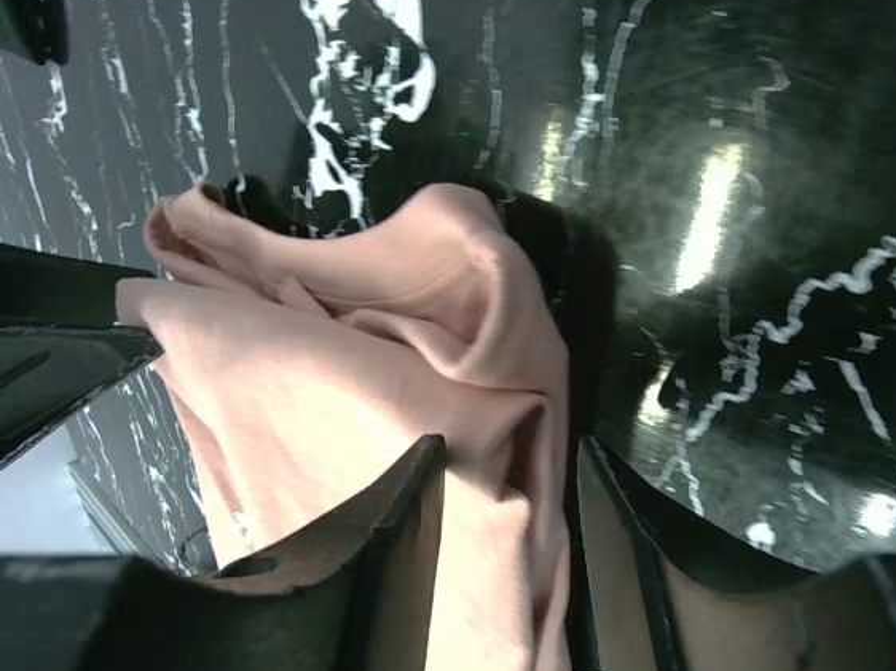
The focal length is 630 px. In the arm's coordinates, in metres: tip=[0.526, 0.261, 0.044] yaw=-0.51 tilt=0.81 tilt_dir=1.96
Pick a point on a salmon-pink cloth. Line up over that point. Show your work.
Salmon-pink cloth: pixel (321, 353)
Going straight down, the gripper lands at: (534, 432)
Offset right in the image ~ -0.069 m
Offset up in the image ~ 0.010 m
Image right, in the arm's axes = (cos(yaw), sin(yaw)) = (cos(-0.51), sin(-0.51)) = (0.873, -0.488)
Image up, in the arm's axes = (-sin(yaw), cos(yaw)) = (0.488, 0.873)
Move = offset right * image right + offset up * image up = -0.069 * (0.873, -0.488) + 0.010 * (0.488, 0.873) = (-0.055, 0.042) m
New position = tip + move = (0.526, 0.261) + (-0.055, 0.042) = (0.471, 0.303) m
Distance to move = sqrt((-0.055)**2 + 0.042**2) = 0.069 m
Lined up already (within 0.02 m)? 0.069 >= 0.02, so no
